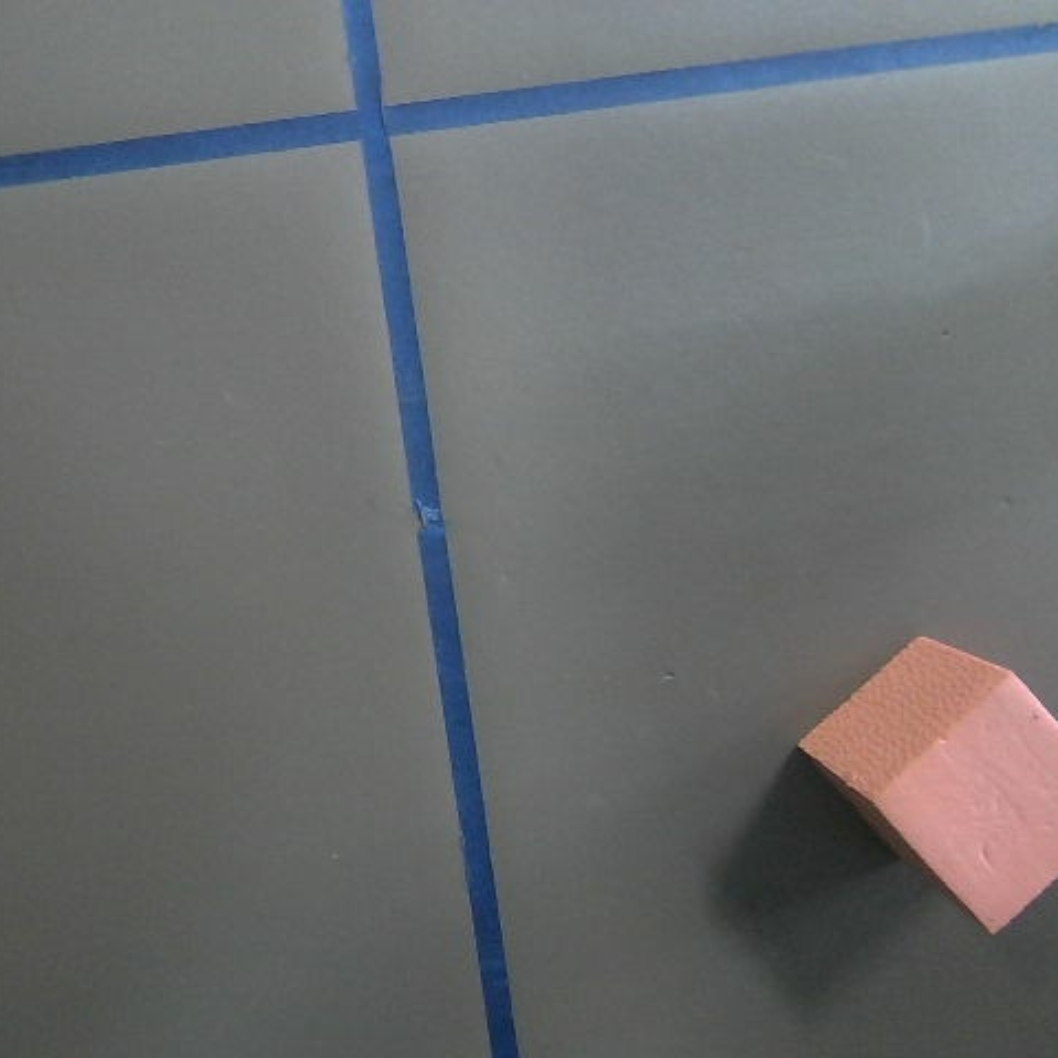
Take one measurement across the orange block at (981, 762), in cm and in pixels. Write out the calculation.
Real span: about 6.2 cm
Opposite edges: (892, 843), (1042, 707)
Apparent span = sqrt((1042 - 892)^2 + (843 - 707)^2) = 202 px
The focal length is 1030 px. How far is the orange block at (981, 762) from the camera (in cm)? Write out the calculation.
Distance from the camera = focal length * real span / apparent span = 1030 * 6.2 / 202 = 31.6 cm
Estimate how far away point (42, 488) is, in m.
0.345
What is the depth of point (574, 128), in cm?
34.5
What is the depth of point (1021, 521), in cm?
36.6
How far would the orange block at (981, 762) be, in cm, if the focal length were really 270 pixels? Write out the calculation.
Distance from the camera = focal length * real span / apparent span = 270 * 6.2 / 202 = 8.3 cm
